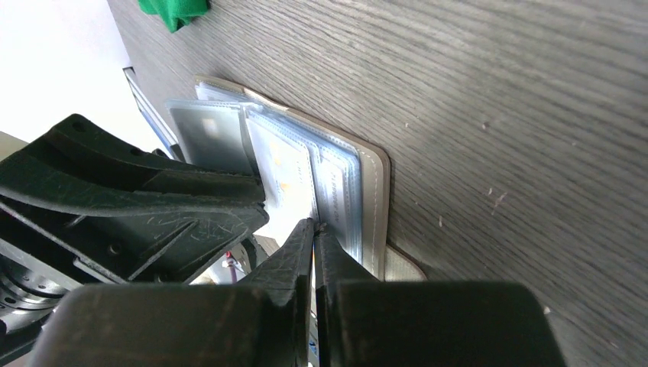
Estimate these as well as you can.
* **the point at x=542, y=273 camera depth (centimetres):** 8.1
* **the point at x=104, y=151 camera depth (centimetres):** 17.7
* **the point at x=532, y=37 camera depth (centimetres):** 6.1
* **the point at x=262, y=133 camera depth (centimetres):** 15.7
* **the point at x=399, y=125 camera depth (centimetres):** 9.8
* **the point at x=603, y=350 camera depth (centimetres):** 7.7
